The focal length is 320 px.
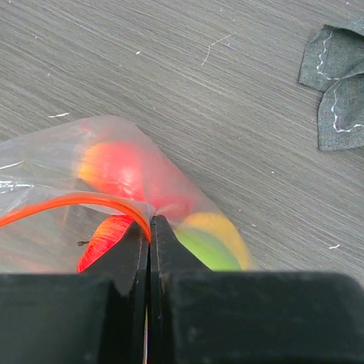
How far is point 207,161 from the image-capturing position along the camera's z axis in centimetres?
37.0

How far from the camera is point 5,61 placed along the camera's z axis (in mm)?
381

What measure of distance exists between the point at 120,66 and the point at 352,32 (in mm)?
279

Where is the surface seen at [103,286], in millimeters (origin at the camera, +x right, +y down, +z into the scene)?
(-9, 13, 38)

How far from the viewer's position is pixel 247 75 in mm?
395

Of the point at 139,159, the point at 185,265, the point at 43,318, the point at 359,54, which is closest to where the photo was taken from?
the point at 43,318

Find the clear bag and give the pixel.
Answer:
[19,175]

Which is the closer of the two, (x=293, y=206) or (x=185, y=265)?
(x=185, y=265)

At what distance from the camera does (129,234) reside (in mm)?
113

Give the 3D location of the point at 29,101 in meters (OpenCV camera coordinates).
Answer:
(-0.183, -0.096, 0.372)

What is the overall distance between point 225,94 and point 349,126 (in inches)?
5.58

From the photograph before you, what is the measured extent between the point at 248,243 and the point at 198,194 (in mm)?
75

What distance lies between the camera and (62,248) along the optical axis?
340mm

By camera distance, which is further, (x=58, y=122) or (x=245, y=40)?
(x=245, y=40)

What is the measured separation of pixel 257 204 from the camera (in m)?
0.363

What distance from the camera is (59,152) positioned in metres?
0.352

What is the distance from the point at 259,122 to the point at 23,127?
27.6 centimetres

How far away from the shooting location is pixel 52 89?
14.85 inches
